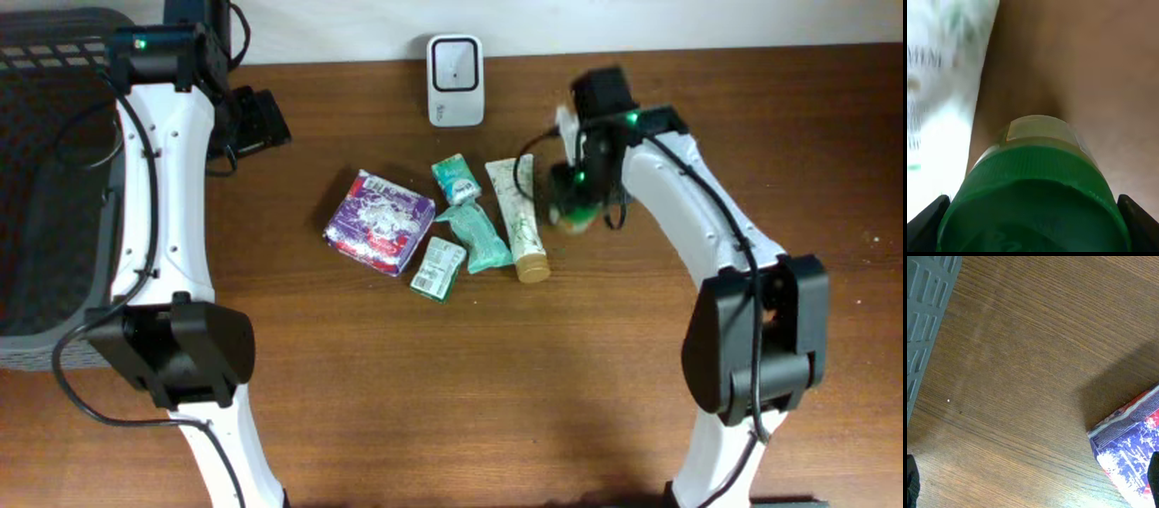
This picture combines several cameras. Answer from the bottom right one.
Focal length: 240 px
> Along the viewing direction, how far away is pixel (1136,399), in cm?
It's about 28.6 cm away.
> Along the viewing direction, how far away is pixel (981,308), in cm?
The depth is 29.3 cm.
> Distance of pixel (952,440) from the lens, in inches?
The camera is 12.7 in from pixel (952,440).
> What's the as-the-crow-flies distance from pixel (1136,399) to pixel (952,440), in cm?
That's roughly 24.7 cm.
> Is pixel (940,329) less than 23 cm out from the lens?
No
